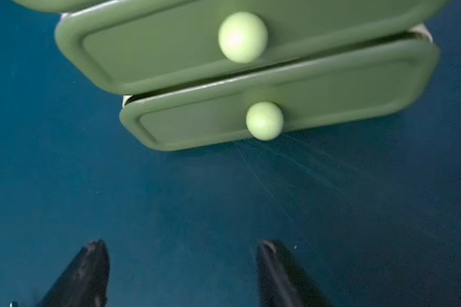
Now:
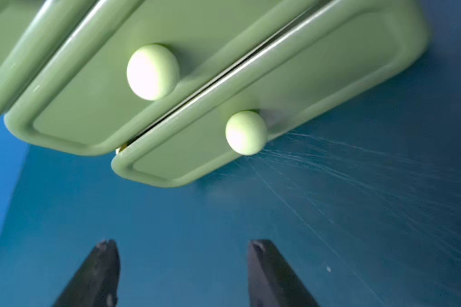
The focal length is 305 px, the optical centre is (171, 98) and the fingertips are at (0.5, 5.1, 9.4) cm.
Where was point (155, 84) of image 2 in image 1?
[244, 49]
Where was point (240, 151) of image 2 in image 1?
[258, 134]
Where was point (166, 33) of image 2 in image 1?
[267, 11]
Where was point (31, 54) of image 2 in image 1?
out of view
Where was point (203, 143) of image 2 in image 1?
[210, 119]
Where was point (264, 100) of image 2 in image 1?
[292, 99]
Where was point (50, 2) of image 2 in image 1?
out of view
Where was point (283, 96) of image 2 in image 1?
[304, 101]
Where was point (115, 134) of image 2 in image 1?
[146, 80]
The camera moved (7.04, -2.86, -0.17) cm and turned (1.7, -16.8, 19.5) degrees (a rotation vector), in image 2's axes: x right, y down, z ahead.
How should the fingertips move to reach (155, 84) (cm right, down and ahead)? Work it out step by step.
Match in image 1: (244, 49)
Lens distortion: small
Without the rotation = (244, 49) rotated by (-1.7, 16.8, -19.5) degrees = (324, 13)
Parallax in x = 324 − 155 = 169 px
Pixels from centre = 324 − 171 = 153 px
Depth = (focal length × move right − pixels from centre × move ahead) / parallax = (305 × 7.04 − 153 × (-0.17)) / 169 = (2147.2 − (-26.01)) / 169 = 2173.21 / 169 = 12.9 cm
Right of the camera = (x − centre x) × depth / focal length = (155 − 171) × 12.9 / 305 = -0.7 cm
Down from the camera = (y − centre y) × depth / focal length = (84 − 98) × 12.9 / 305 = -0.6 cm
From the fingertips = (right, down, depth) − fingertips = (-0.7, -0.6, 12.9) − (0.5, 5.1, 9.4) = (-1.2, -5.7, 3.5) cm
Between the fingers? no
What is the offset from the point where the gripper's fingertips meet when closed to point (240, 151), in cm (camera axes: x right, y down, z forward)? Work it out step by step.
Match in image 1: (258, 134)
Lens distortion: small
Without the rotation = (258, 134) rotated by (-1.7, 16.8, -19.5) degrees = (376, 97)
Parallax in x = 376 − 240 = 136 px
Pixels from centre = 376 − 171 = 205 px
Depth = (focal length × move right − pixels from centre × move ahead) / parallax = (305 × 7.04 − 205 × (-0.17)) / 136 = (2147.2 − (-34.85)) / 136 = 2182.05 / 136 = 16.0 cm
Right of the camera ≈ 3.6 cm
Down from the camera ≈ 2.6 cm
From the fingertips = (right, down, depth) − fingertips = (3.6, 2.6, 16.0) − (0.5, 5.1, 9.4) = (3.1, -2.5, 6.6) cm
Between the fingers? no
